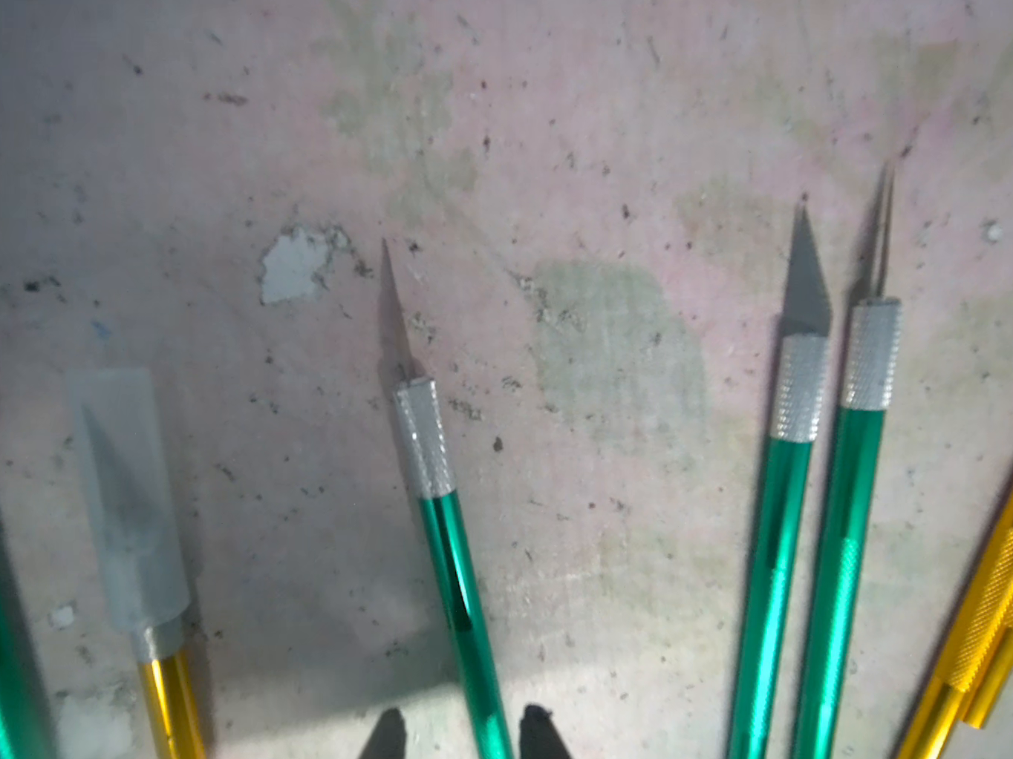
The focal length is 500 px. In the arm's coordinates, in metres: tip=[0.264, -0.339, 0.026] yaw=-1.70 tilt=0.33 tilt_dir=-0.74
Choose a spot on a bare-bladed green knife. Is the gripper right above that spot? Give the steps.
Bare-bladed green knife: pixel (443, 544)
Spot straight below the gripper: (454, 680)
Offset right in the picture ≈ -0.003 m
Offset up in the picture ≈ 0.029 m
Picture right, in the arm's axes = (cos(yaw), sin(yaw)) = (cos(-1.70), sin(-1.70)) = (-0.129, -0.992)
Picture up, in the arm's axes = (-sin(yaw), cos(yaw)) = (0.992, -0.129)
Move = offset right × picture right + offset up × picture up = -0.003 × (-0.129, -0.992) + 0.029 × (0.992, -0.129) = (0.029, -0.001) m
Goal = tip + move = (0.264, -0.339) + (0.029, -0.001) = (0.293, -0.340) m
Length of the move = √(0.029² + (-0.001)²) = 0.029 m
Lined up (within 0.02 m)? 0.029 ≥ 0.02, so no
